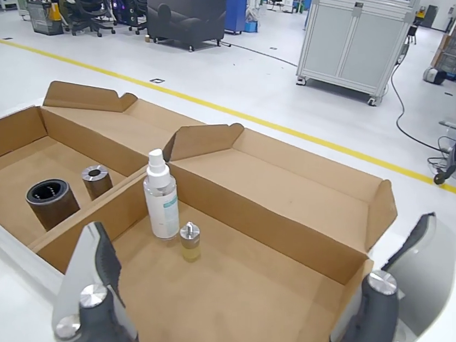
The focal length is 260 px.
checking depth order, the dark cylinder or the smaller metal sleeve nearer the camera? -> The dark cylinder
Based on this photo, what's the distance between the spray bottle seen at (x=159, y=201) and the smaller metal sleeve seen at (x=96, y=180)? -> Approximately 12.6 centimeters
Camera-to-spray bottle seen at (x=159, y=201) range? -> Approximately 33.6 centimeters
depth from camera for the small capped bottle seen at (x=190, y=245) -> Approximately 34.3 centimeters
